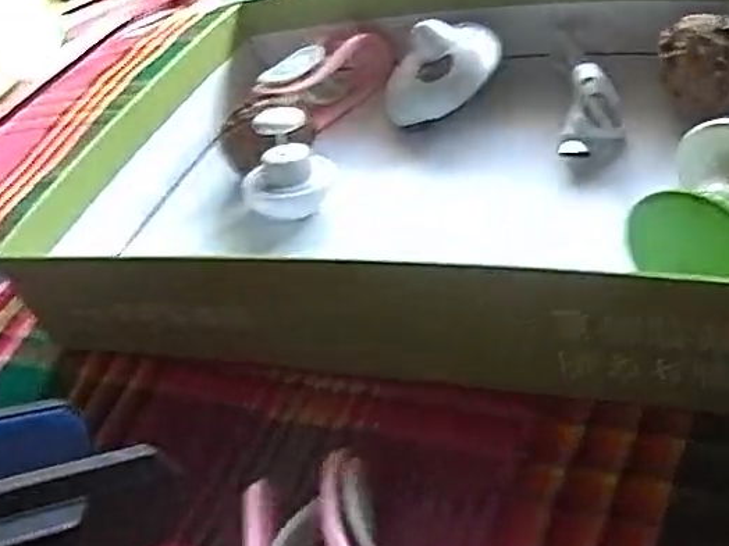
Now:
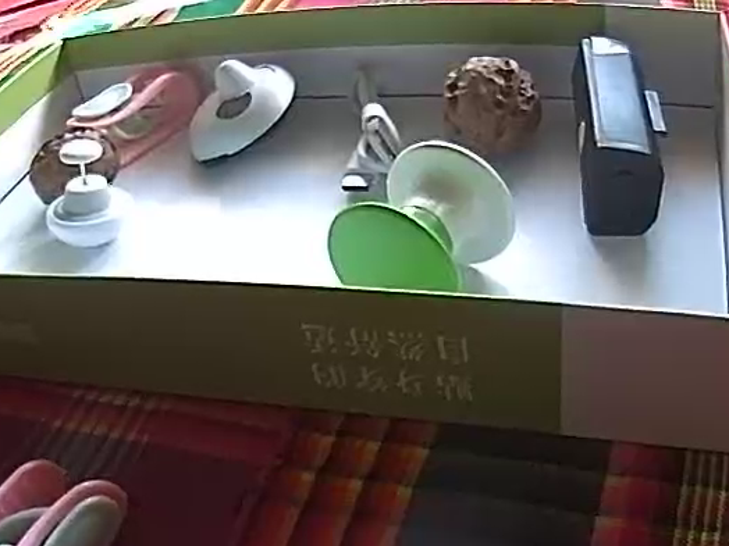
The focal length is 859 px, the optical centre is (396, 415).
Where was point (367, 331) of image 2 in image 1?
[625, 317]
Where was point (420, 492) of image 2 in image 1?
[680, 488]
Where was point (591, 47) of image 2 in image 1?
out of view
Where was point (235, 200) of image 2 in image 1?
[443, 168]
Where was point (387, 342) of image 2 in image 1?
[647, 329]
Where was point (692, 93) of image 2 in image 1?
out of view
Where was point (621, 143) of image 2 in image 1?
out of view
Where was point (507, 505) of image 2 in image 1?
out of view
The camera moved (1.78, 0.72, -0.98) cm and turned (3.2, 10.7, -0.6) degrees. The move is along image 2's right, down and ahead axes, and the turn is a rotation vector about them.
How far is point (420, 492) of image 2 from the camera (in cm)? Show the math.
In image 1: (680, 488)
Lens distortion: too large to triangulate
Depth by eye: about 16.8 cm
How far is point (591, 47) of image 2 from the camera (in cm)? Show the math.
In image 1: out of view, so can't triangulate
Depth by eye: about 22.8 cm
